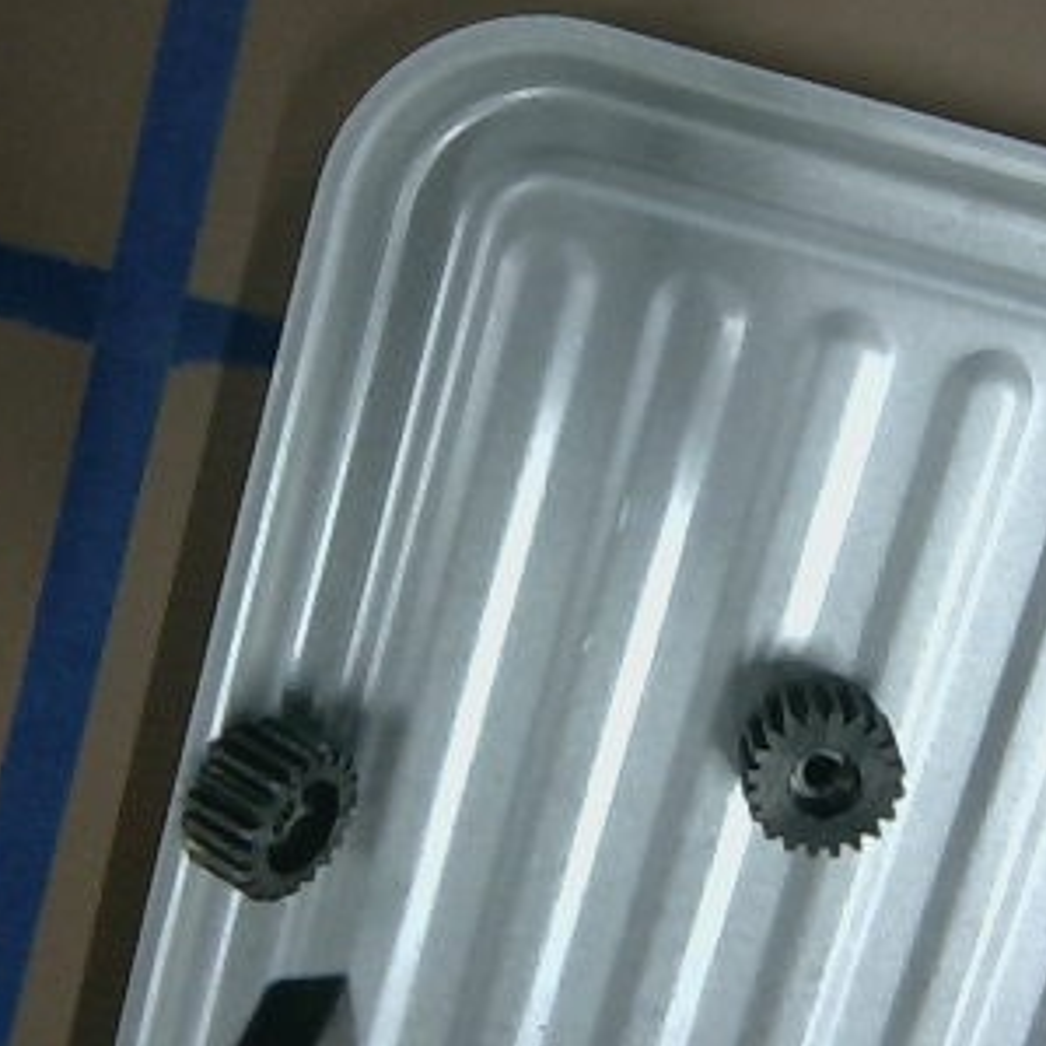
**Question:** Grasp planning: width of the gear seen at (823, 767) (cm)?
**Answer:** Looks like 2.0cm.

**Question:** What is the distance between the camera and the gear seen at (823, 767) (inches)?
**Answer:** 8.6in.

